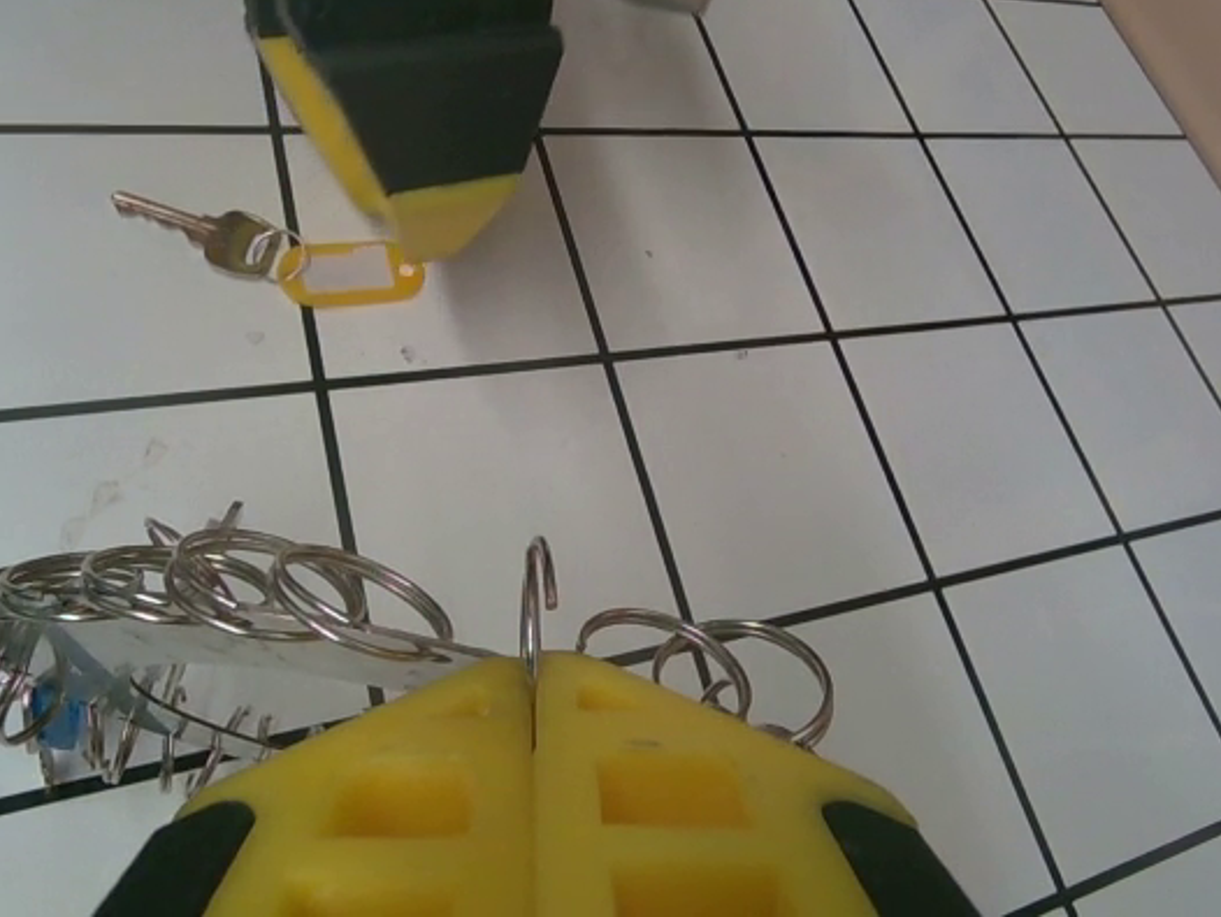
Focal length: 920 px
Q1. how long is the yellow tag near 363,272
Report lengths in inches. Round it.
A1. Roughly 2 in.

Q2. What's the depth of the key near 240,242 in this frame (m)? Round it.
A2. It's roughly 0.30 m from the lens.

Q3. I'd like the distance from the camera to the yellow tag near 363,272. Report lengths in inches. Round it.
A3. Its depth is about 12 in.

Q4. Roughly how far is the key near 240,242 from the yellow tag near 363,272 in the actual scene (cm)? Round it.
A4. That's roughly 4 cm.

